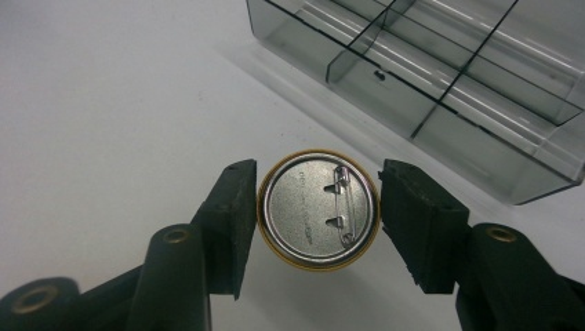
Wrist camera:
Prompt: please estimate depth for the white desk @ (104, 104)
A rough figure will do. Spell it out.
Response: Nineteen centimetres

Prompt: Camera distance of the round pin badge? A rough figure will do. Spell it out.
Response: Ten centimetres

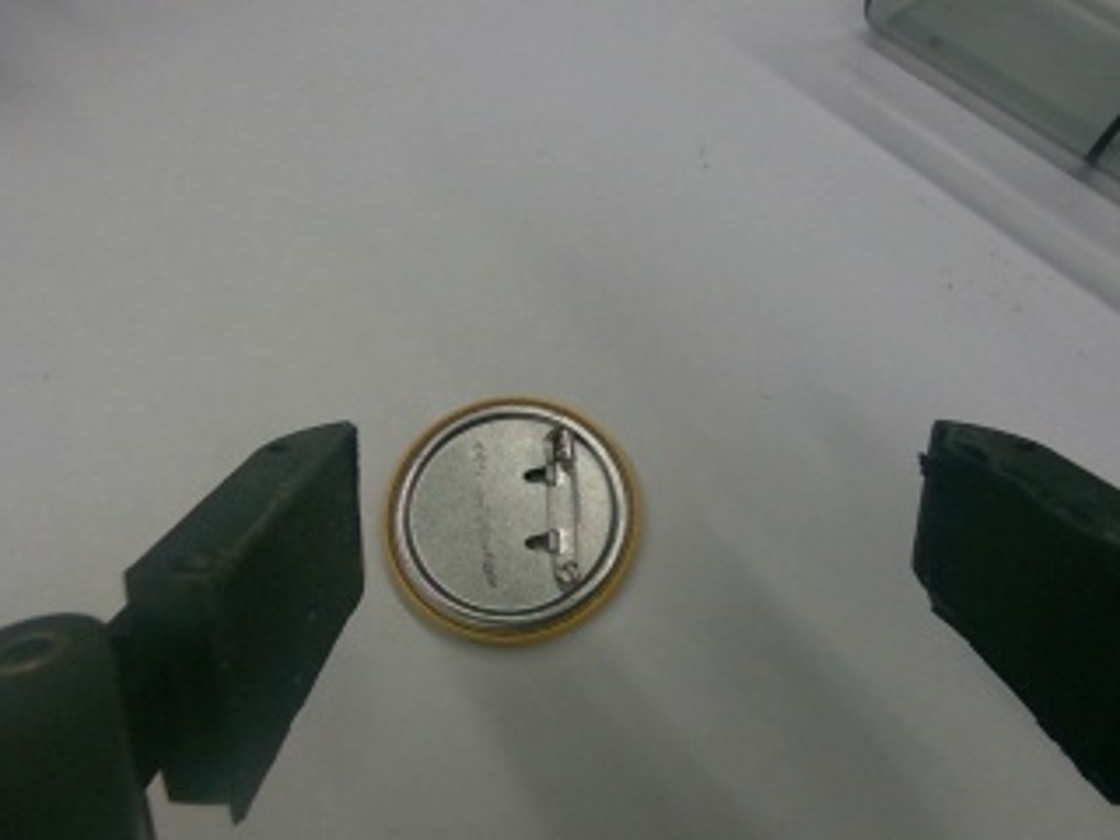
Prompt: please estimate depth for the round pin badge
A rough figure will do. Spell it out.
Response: Thirteen centimetres

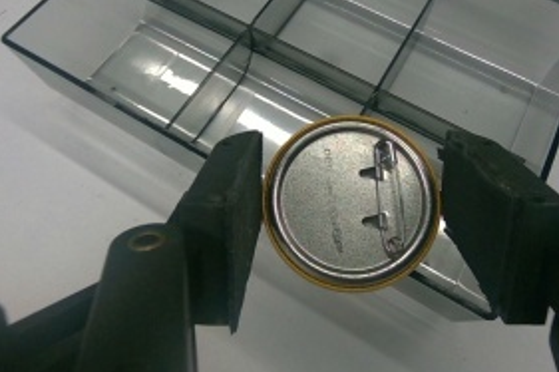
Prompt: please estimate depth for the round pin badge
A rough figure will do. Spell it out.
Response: Ten centimetres

